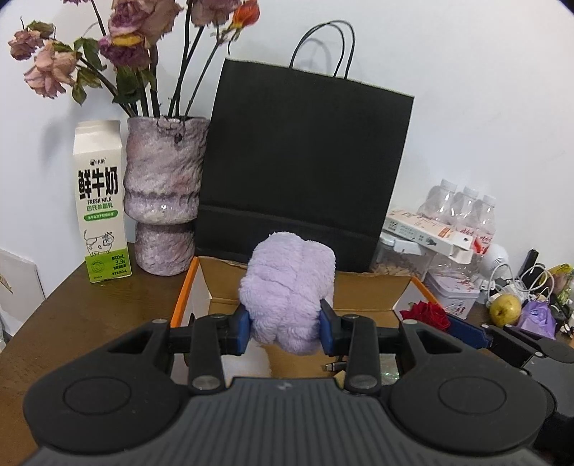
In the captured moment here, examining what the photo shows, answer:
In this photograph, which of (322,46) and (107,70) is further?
(322,46)

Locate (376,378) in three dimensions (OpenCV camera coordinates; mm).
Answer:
(24, 37, 61)

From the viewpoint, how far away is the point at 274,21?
1.077 ft

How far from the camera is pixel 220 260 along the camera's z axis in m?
0.332

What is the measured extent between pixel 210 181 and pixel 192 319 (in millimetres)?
175

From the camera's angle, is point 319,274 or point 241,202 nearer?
point 319,274

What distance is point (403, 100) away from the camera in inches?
10.93

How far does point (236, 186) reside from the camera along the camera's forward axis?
1.104 ft

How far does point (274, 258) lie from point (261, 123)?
0.745 ft

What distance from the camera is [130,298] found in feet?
1.058

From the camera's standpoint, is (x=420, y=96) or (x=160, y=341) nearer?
(x=160, y=341)

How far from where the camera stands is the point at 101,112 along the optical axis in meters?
0.375

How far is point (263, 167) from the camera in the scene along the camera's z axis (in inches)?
12.90

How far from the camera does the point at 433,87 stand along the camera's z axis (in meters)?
0.368

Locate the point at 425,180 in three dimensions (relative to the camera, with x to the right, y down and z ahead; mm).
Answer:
(259, -109, 440)

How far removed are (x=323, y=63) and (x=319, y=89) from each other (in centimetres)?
12.3

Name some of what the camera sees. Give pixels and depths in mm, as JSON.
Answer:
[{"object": "white wall", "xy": [466, 90], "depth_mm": 362}, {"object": "bag handles", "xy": [323, 47], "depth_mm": 349}]

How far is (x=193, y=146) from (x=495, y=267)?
60.2 cm
